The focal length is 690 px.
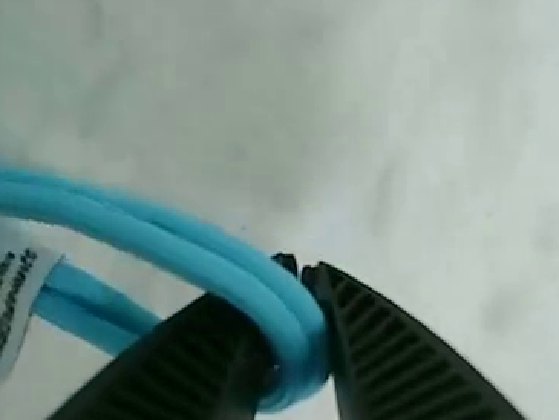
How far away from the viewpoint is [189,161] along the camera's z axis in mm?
155

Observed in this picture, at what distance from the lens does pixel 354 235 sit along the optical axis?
6.38 inches

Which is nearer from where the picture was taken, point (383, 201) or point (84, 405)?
point (84, 405)

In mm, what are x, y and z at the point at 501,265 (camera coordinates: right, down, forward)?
(54, 14, 165)

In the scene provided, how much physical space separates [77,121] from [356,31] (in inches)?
2.47

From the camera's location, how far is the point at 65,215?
0.401 ft

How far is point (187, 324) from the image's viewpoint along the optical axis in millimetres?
115

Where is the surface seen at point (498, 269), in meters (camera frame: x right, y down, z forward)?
(0.053, 0.014, 0.165)

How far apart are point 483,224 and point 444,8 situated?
2.02 inches

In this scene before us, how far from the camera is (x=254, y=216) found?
0.160 meters

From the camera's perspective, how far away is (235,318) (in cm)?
11.7

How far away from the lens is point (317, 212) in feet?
0.524

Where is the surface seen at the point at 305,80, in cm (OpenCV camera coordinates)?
(0.6, -2.8, 14.7)

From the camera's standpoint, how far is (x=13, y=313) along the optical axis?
0.135m

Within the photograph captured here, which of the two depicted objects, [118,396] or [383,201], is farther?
[383,201]

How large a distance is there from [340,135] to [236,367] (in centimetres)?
6.4

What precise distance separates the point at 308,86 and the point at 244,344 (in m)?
0.061

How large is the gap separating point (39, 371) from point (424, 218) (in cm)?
9.9

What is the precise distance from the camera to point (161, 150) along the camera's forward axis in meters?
0.154

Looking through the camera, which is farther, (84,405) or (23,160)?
(23,160)

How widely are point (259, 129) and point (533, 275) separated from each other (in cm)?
7.6
